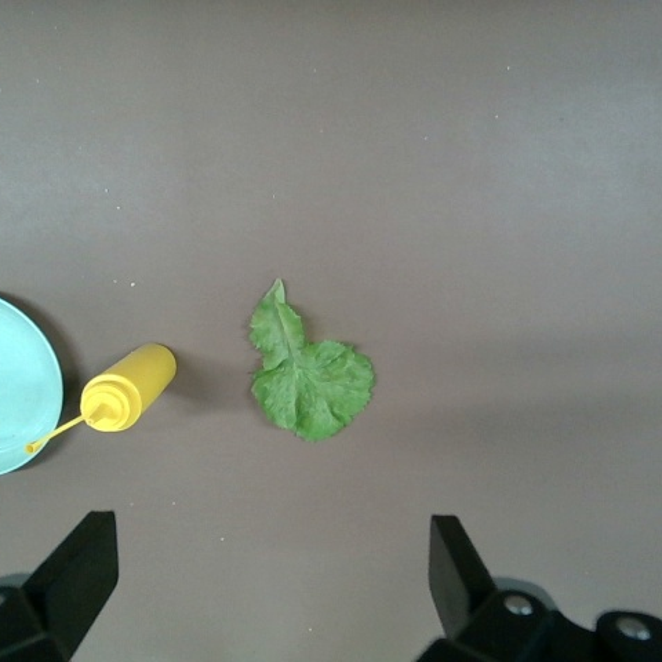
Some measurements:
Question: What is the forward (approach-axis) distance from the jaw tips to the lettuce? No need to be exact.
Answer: Approx. 39 centimeters

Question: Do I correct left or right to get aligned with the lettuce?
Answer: Right

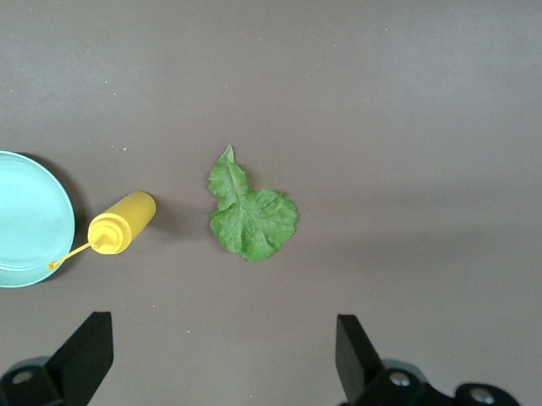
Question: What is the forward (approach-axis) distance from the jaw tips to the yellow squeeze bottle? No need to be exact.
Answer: Approx. 26 centimeters

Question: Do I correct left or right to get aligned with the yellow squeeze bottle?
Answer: Left

